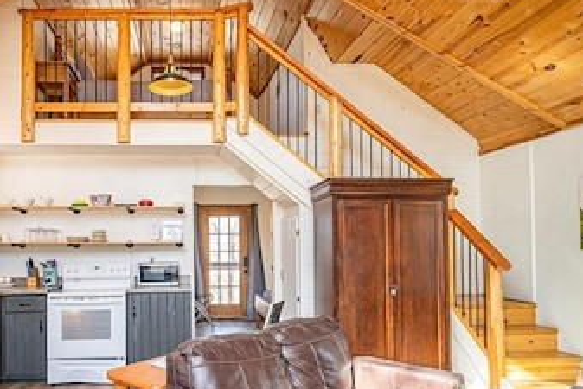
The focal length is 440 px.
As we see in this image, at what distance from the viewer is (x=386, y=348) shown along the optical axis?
370cm

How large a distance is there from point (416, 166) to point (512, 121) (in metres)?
1.41

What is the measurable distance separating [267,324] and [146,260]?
2603mm

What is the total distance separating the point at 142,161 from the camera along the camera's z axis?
498cm

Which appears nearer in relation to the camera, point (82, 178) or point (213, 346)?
point (213, 346)

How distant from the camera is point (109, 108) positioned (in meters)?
4.17

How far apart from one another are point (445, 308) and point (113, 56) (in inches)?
248

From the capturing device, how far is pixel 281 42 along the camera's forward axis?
6543 mm

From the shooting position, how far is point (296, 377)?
2211mm

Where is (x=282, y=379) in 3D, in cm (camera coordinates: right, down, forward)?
(-6, 91, 210)

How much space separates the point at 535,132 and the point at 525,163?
1.07 feet

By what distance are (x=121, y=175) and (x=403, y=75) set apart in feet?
11.7

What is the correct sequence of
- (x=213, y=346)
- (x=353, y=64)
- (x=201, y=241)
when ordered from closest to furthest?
1. (x=213, y=346)
2. (x=353, y=64)
3. (x=201, y=241)

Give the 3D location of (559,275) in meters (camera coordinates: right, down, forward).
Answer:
(2.39, 0.80, 4.70)

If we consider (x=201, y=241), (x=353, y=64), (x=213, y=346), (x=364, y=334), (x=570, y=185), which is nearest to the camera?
(x=213, y=346)

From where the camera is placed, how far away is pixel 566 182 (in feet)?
15.5

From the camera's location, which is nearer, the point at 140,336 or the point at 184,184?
the point at 140,336

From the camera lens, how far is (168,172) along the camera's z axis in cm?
506

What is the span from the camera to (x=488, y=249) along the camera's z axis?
4074 millimetres

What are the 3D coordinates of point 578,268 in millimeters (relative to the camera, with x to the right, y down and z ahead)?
(2447, 708, 4525)

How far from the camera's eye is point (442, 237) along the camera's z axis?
393 cm

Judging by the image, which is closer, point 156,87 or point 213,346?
point 213,346

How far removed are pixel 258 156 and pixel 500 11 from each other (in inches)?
84.4
